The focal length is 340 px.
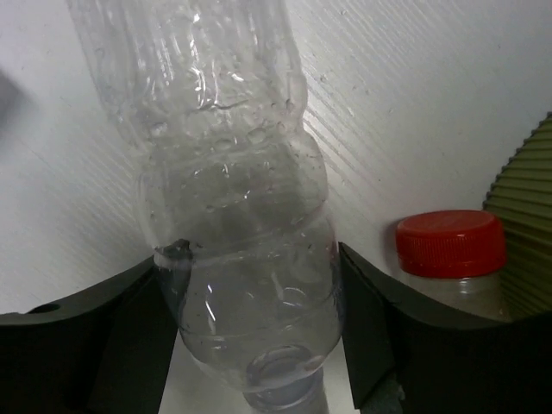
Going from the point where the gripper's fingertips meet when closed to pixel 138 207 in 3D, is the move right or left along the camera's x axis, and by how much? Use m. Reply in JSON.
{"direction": "left", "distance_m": 0.053}

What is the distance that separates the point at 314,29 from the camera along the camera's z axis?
137 millimetres

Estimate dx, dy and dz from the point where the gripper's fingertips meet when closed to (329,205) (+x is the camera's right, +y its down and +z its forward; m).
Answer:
(0.030, -0.019, 0.002)

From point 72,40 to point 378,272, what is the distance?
14.3 centimetres

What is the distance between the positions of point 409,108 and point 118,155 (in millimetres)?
126

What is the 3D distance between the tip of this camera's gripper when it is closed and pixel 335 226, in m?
0.04

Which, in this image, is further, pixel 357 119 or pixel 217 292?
pixel 357 119

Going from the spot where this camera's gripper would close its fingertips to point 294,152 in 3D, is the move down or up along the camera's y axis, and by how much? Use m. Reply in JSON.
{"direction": "up", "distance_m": 0.041}

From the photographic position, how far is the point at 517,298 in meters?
0.13

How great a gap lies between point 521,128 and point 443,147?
0.04 meters

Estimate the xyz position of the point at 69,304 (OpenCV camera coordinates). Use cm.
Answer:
(-4.9, 2.2, 7.9)

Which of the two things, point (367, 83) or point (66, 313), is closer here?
point (66, 313)

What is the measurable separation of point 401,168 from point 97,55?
0.438ft

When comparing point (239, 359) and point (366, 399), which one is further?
point (239, 359)

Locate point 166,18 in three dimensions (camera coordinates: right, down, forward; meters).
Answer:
(-0.039, -0.068, 0.118)

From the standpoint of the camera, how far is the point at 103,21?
4.82 inches

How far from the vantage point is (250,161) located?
0.12m

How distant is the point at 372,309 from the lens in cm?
9.1

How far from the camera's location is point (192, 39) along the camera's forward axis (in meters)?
0.12

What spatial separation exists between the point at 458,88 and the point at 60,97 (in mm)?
167

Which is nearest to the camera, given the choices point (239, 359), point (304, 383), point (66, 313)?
point (66, 313)

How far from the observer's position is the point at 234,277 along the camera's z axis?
115 millimetres

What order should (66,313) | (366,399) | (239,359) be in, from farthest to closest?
(239,359), (366,399), (66,313)

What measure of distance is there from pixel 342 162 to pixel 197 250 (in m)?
0.07

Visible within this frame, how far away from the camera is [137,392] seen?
0.303ft

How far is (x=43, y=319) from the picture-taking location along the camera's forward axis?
0.210 ft

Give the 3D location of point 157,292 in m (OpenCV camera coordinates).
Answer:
(-0.038, 0.026, 0.107)
